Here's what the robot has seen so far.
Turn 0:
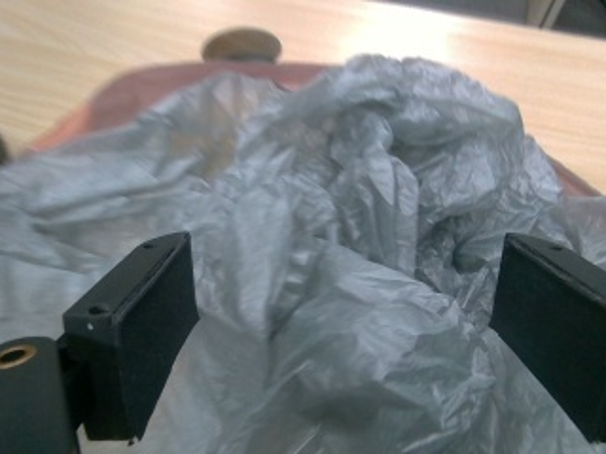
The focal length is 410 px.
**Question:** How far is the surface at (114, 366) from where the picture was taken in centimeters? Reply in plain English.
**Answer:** 6.3 centimetres from the camera.

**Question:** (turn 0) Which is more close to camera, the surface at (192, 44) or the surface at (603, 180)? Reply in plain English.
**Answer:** The surface at (603, 180), it seems.

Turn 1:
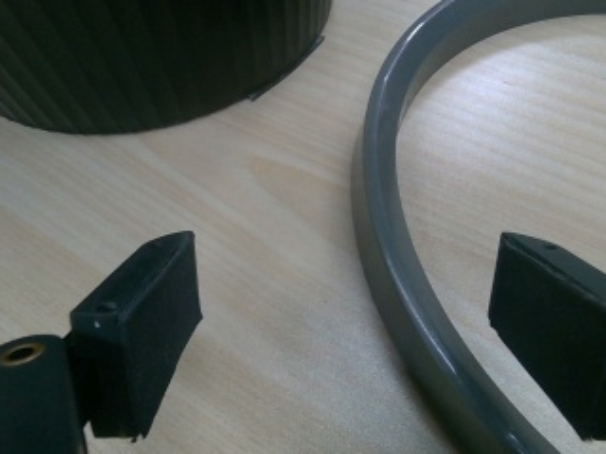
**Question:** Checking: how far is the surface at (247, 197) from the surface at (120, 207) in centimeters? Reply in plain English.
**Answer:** I'd say 4.7 centimetres.

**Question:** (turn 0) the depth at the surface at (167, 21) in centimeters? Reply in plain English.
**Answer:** I'd say 27.6 centimetres.

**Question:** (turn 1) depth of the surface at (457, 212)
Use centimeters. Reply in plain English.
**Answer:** Roughly 14.5 centimetres from the viewpoint.

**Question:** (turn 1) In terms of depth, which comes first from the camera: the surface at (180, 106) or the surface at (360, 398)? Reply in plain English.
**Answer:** The nearer one is the surface at (360, 398).

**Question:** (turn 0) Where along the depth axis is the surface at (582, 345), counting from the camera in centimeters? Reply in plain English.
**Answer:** It's roughly 6.9 centimetres from the lens.

